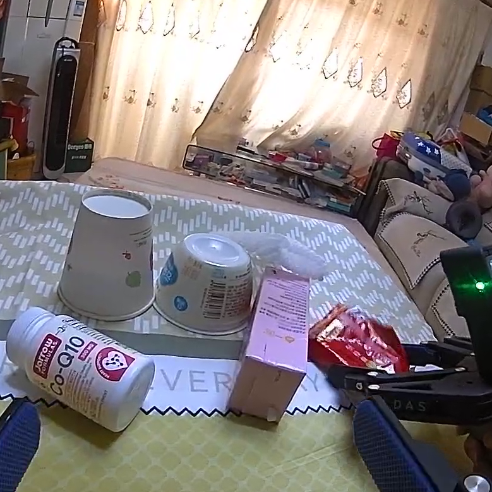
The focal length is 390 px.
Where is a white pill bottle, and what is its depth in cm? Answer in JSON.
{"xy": [79, 367], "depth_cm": 19.6}
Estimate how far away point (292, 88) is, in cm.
246.3
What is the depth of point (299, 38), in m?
2.240
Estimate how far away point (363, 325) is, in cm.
31.2
